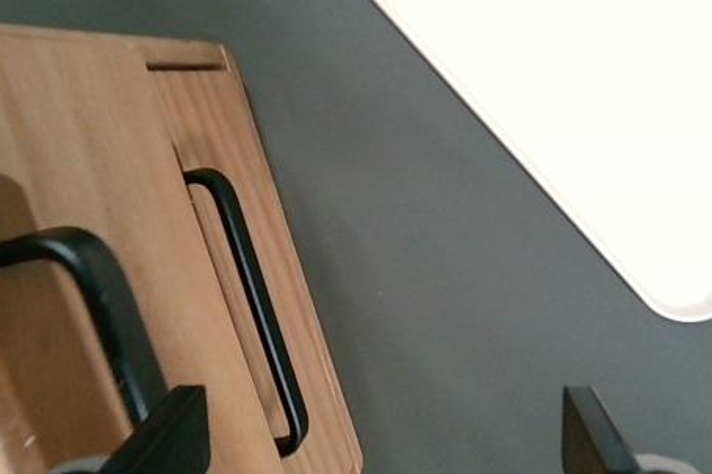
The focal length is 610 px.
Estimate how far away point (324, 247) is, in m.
0.458
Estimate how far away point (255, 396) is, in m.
0.334
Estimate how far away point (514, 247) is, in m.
0.431
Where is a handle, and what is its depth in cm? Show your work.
Pixel: (212, 179)
Opposite edges: (204, 169), (300, 445)
Apparent size = sqrt((300 - 204)^2 + (445 - 169)^2) = 292 px
Actual size ≈ 16.5 cm
Distance = focal length * actual size / apparent size = 610 * 16.5 / 292 = 34.5 cm
